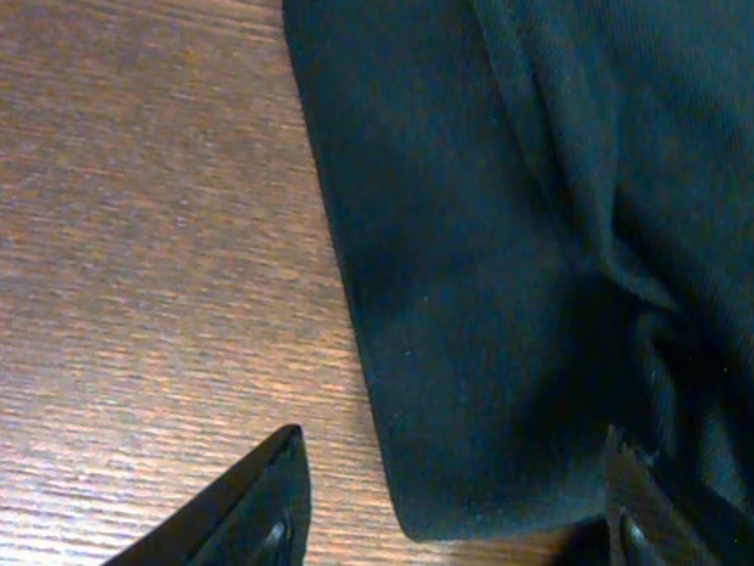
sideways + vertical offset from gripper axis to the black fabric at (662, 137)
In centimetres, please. Right: 5.4 centimetres and up: 3.4 centimetres.
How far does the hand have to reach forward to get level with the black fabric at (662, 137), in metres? 0.076 metres.
